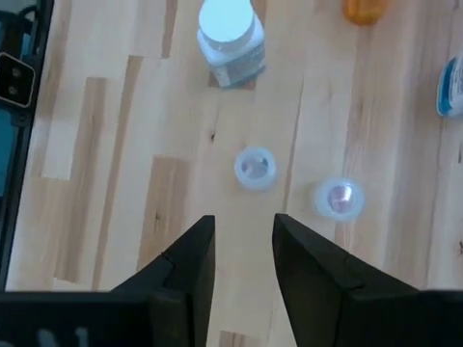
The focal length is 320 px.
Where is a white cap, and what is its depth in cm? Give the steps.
Pixel: (225, 14)
Endpoints: (199, 25), (254, 25)
Size in pixels = 254 - 199 = 55 px
Actual size ~ 3.8 cm
Depth = focal length * actual size / size in pixels = 320 * 3.8 / 55 = 22.1 cm
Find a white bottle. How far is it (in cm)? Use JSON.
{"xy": [231, 34], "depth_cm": 21.8}
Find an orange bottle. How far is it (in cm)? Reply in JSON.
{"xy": [367, 17], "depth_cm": 27.5}
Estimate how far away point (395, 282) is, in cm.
6.2
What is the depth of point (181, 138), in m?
0.305
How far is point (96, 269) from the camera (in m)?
0.311
